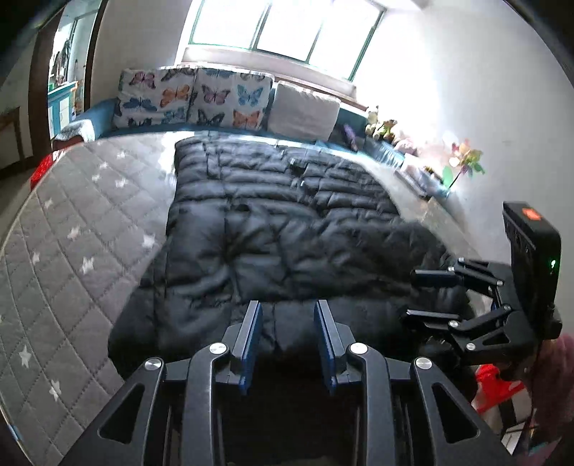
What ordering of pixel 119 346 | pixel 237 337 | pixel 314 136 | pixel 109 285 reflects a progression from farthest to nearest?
pixel 314 136 → pixel 109 285 → pixel 119 346 → pixel 237 337

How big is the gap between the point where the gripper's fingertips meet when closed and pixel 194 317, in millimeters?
78

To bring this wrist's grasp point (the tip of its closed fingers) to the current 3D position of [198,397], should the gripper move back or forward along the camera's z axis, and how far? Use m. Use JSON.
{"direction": "back", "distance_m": 0.082}

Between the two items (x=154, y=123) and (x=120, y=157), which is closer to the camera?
(x=120, y=157)

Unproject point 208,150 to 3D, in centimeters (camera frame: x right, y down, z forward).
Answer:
(-15.3, -18.6, 37.7)

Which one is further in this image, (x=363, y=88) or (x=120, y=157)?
(x=363, y=88)

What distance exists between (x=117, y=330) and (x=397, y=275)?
0.947ft

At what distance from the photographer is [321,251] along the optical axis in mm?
232

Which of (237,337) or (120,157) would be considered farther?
(120,157)

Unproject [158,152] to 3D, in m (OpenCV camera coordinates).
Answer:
(-0.299, -0.217, 0.411)

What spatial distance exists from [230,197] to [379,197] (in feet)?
1.13

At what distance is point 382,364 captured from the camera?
0.214ft

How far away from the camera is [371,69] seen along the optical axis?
2.22 metres

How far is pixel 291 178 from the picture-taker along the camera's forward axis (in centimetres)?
40.7

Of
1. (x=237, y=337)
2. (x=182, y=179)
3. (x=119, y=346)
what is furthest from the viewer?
(x=182, y=179)

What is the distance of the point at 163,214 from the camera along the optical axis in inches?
11.71

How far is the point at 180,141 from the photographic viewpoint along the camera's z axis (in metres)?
0.40

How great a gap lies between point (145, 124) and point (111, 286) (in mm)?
1829

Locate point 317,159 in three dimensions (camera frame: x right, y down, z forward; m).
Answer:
(0.074, -0.214, 0.505)

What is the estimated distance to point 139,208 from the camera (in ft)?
0.95

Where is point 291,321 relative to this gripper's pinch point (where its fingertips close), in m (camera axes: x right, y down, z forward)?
(0.003, 0.023, 0.033)

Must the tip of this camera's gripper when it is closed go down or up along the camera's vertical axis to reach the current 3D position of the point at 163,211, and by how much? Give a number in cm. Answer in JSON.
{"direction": "up", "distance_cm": 9.0}

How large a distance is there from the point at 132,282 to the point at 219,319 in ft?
0.47

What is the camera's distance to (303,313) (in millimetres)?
172

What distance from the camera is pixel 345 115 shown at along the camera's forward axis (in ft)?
7.05

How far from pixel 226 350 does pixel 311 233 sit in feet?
0.62

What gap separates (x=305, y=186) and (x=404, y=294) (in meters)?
0.26
